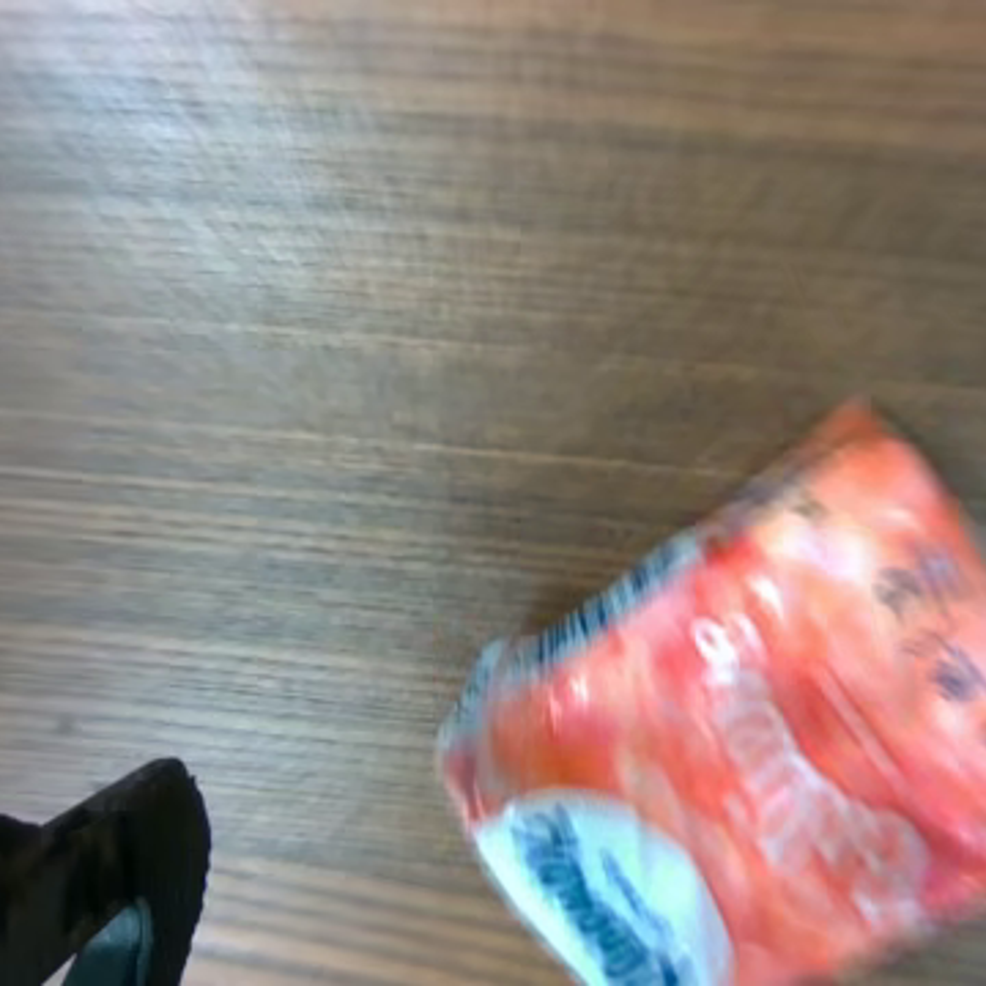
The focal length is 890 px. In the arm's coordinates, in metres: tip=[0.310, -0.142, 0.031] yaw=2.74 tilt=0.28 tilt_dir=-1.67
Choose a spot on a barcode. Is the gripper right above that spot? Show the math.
Barcode: at (582, 620)
Going straight down, the gripper lands at: (612, 747)
Gap right in the image ≈ -0.005 m
Gap up in the image ≈ 0.013 m
Image right, in the arm's axes = (cos(yaw), sin(yaw)) = (cos(2.74), sin(2.74)) = (-0.920, 0.391)
Image up, in the arm's axes = (-sin(yaw), cos(yaw)) = (-0.391, -0.920)
Move = gap right * image right + gap up * image up = -0.005 * (-0.920, 0.391) + 0.013 * (-0.391, -0.920) = (0.000, -0.014) m
Goal = tip + move = (0.310, -0.142) + (0.000, -0.014) = (0.310, -0.156) m
Distance to move = sqrt(0.000^2 + (-0.014)^2) = 0.014 m
Lined up (within 0.02 m)? 0.014 < 0.02, so yes
